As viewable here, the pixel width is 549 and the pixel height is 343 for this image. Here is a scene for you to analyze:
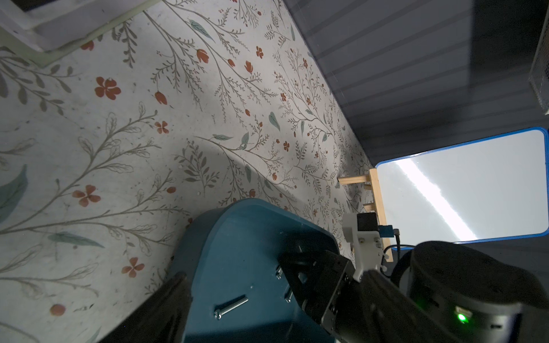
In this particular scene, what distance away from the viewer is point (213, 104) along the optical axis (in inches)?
8.75

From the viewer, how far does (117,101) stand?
15.4 cm

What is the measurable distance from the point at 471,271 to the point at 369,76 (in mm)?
470

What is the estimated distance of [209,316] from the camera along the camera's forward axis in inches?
7.51

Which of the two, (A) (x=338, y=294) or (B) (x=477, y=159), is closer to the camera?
(A) (x=338, y=294)

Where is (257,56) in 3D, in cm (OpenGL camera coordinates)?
(-2.4, 16.2, -28.8)

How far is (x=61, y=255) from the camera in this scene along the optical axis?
12.4 cm

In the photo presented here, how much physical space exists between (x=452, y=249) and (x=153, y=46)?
291 millimetres

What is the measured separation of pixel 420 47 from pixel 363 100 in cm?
16.2

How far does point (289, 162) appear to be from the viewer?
32.7 cm

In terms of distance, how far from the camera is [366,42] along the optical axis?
1.373ft

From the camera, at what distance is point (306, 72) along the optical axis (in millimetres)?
399

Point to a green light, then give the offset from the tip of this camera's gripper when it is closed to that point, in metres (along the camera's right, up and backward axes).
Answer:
[461,318], offset (0.113, -0.032, -0.020)

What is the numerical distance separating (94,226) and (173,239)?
0.058 meters

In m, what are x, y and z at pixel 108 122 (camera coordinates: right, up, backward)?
(-0.128, 0.035, -0.149)

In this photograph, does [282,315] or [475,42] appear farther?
[475,42]

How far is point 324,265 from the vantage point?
0.207 meters

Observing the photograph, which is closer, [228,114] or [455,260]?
[455,260]
